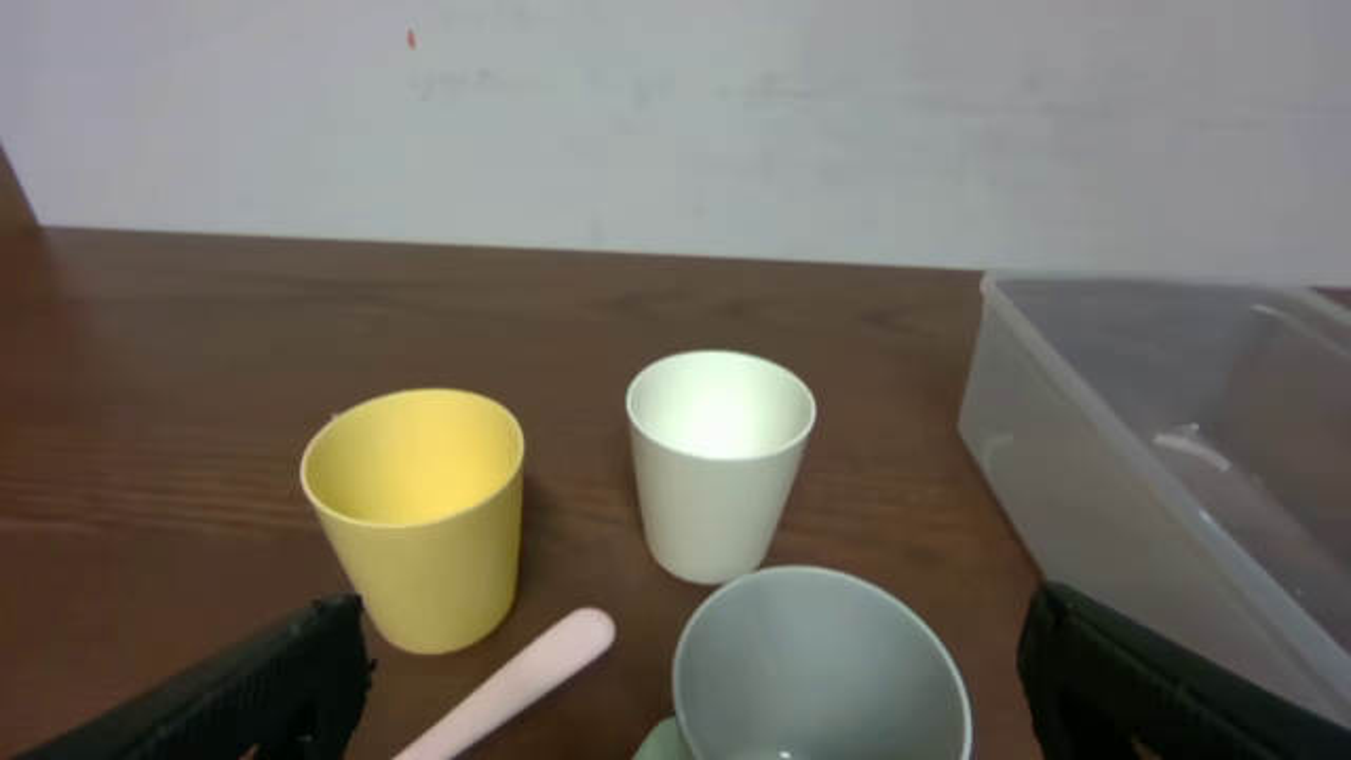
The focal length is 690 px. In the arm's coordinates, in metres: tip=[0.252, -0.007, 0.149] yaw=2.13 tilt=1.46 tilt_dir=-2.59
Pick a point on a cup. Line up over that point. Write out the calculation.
Cup: at (410, 463)
Where the gripper would land: below the picture
Error right in the picture ≈ -0.103 m
Error up in the picture ≈ 0.159 m
Picture right, in the arm's axes = (cos(yaw), sin(yaw)) = (cos(2.13), sin(2.13)) = (-0.531, 0.848)
Picture up, in the arm's axes = (-sin(yaw), cos(yaw)) = (-0.848, -0.531)
Move = error right · picture right + error up · picture up = -0.103 · (-0.531, 0.848) + 0.159 · (-0.848, -0.531) = (-0.080, -0.172) m
Target = tip + move = (0.252, -0.007) + (-0.080, -0.172) = (0.172, -0.179) m
Distance to move = √((-0.080)² + (-0.172)²) = 0.190 m
Lined up before the move (within 0.02 m)? 0.190 ≥ 0.02, so no
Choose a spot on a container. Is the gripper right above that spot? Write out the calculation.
Container: at (1155, 423)
Where the gripper would land: below the picture
Error right in the picture ≈ 0.304 m
Error up in the picture ≈ 0.276 m
Picture right, in the arm's axes = (cos(yaw), sin(yaw)) = (cos(2.13), sin(2.13)) = (-0.531, 0.848)
Picture up, in the arm's axes = (-sin(yaw), cos(yaw)) = (-0.848, -0.531)
Move = error right · picture right + error up · picture up = 0.304 · (-0.531, 0.848) + 0.276 · (-0.848, -0.531) = (-0.395, 0.111) m
Target = tip + move = (0.252, -0.007) + (-0.395, 0.111) = (-0.143, 0.104) m
Distance to move = √((-0.395)² + 0.111²) = 0.410 m
Lined up (within 0.02 m)? 0.410 ≥ 0.02, so no
